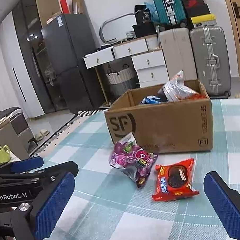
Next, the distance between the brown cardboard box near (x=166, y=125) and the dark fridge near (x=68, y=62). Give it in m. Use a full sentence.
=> The distance of the brown cardboard box near (x=166, y=125) from the dark fridge near (x=68, y=62) is about 2.188 metres.
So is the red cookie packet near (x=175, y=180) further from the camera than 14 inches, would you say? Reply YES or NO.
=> NO
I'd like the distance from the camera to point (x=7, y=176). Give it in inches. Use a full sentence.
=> The range from the camera to point (x=7, y=176) is 4.5 inches.
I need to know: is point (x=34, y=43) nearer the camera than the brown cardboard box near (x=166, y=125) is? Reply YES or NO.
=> NO
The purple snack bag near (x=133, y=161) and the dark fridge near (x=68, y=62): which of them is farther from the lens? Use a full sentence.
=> Seen from the camera, of the purple snack bag near (x=133, y=161) and the dark fridge near (x=68, y=62) the further one is the dark fridge.
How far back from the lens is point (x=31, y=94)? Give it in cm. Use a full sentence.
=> Point (x=31, y=94) is at a depth of 301.2 centimetres.
